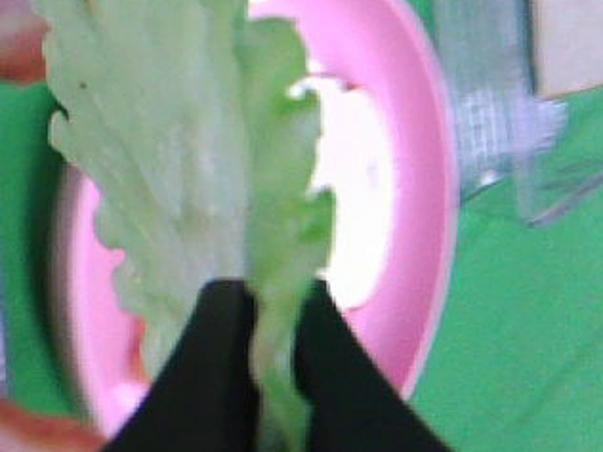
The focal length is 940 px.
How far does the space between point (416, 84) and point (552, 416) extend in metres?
0.268

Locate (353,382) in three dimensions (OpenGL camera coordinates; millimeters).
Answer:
(5, -15, -93)

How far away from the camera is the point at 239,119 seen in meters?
0.118

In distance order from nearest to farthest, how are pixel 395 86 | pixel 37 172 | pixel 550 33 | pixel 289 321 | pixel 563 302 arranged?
pixel 289 321 → pixel 37 172 → pixel 395 86 → pixel 550 33 → pixel 563 302

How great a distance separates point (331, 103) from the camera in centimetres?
37.0

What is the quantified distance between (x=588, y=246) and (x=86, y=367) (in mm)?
419

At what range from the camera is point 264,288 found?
0.114 metres

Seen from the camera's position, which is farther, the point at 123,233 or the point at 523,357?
the point at 523,357

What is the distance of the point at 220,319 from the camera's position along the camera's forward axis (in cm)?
10.6

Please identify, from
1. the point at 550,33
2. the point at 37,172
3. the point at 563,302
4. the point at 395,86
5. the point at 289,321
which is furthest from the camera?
the point at 563,302

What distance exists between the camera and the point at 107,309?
31.2 centimetres

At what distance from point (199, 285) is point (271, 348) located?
0.072 feet

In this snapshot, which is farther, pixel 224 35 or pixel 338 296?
pixel 338 296

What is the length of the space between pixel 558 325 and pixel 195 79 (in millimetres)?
510

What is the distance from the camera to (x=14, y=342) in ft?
0.982

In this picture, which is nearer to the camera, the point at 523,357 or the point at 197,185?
the point at 197,185

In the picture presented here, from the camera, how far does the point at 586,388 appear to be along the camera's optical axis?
0.629m

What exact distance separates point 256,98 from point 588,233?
1.765ft

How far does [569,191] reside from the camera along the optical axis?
0.501 m

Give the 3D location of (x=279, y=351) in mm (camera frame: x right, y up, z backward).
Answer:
(-2, -13, -101)

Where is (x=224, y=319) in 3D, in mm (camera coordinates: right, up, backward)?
(-9, -10, -106)

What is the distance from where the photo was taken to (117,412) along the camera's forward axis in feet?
0.976

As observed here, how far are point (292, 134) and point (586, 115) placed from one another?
50.8 cm
